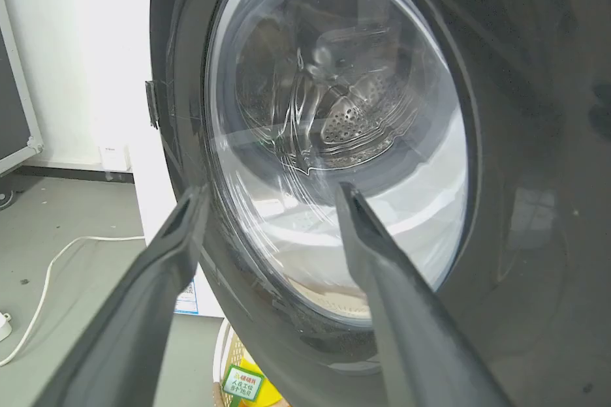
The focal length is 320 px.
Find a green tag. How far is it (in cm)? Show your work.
Position in the image: (243, 383)
Edges: (227, 377), (258, 390)
Span in the image = sqrt((258 - 227)**2 + (390 - 377)**2) = 34 px
Actual span ~ 4.7 cm
Distance from the camera = focal length * actual span / span in the image = 320 * 4.7 / 34 = 44.2 cm
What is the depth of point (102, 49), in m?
0.94
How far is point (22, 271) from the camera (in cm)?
77.8
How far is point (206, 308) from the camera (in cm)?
63.1
